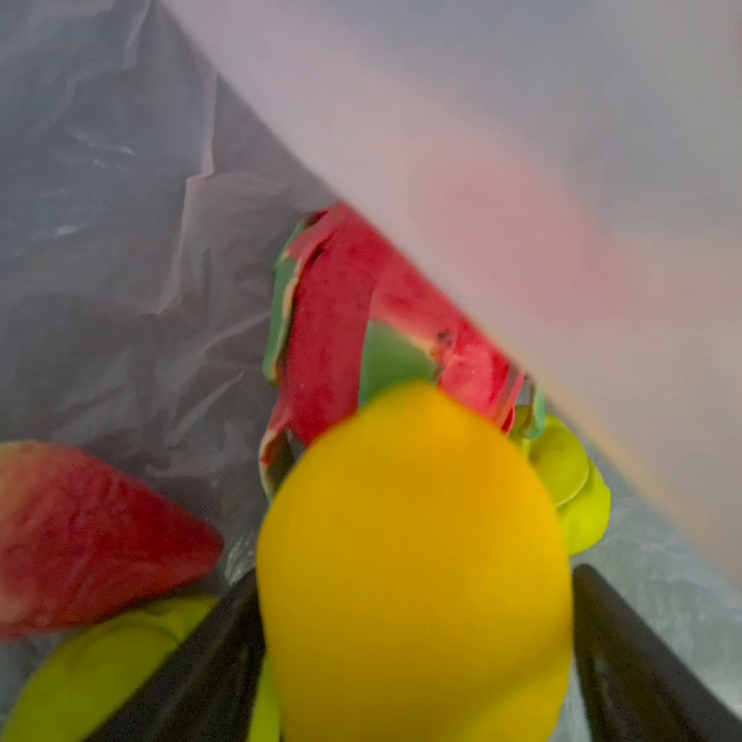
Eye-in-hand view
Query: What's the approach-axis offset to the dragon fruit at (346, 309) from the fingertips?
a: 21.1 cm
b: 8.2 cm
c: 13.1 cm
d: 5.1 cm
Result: d
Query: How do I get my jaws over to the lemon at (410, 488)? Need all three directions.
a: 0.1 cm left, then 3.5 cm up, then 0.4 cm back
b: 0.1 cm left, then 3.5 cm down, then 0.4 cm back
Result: a
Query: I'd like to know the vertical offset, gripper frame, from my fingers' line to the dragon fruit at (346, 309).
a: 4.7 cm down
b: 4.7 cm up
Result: b
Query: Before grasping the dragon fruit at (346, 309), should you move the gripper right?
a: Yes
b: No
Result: b
